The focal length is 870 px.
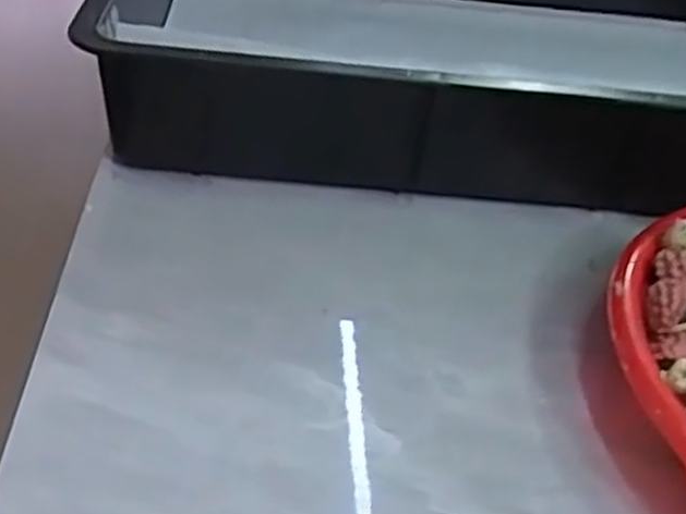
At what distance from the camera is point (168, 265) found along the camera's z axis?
34.3 centimetres

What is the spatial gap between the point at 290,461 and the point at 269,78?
0.167 meters

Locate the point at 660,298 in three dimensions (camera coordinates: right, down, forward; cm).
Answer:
(10.9, 1.5, 30.0)

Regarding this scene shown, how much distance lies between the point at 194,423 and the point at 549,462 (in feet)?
0.371

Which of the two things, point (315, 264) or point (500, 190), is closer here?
point (315, 264)

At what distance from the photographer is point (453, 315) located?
12.88 inches

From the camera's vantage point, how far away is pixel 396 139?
14.96 inches

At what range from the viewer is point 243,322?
31.3cm

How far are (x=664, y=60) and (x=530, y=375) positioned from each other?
350 mm

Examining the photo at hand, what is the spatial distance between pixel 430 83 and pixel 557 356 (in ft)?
0.394

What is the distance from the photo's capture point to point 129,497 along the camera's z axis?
0.787ft

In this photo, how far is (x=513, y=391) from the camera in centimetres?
30.0

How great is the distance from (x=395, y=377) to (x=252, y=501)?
7.5 centimetres

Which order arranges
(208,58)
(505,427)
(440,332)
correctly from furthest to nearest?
(208,58) > (440,332) > (505,427)

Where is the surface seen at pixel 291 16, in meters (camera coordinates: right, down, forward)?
(-0.033, -0.153, 0.570)

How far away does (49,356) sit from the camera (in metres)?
0.284

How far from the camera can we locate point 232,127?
1.246 ft

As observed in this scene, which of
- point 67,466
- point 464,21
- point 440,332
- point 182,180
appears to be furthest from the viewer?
point 464,21

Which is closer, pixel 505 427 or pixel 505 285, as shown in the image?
pixel 505 427

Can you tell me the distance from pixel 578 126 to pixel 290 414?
18.4cm

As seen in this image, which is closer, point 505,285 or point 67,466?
point 67,466

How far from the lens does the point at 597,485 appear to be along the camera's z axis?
26.8 cm

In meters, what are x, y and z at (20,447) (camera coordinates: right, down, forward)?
(-0.095, 0.056, 0.250)
